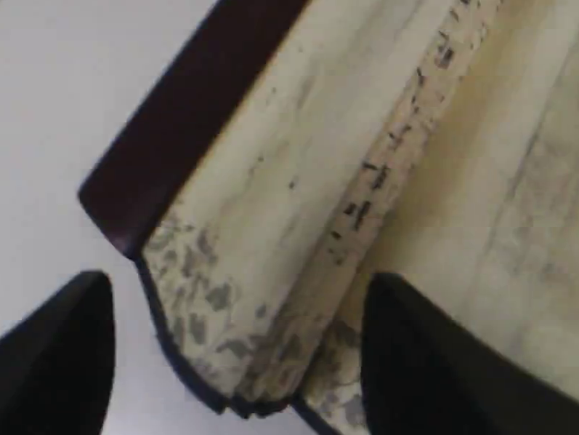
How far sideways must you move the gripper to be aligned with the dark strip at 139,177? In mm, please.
Left by 29 millimetres
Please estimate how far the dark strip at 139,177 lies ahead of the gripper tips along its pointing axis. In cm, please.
7.4 centimetres
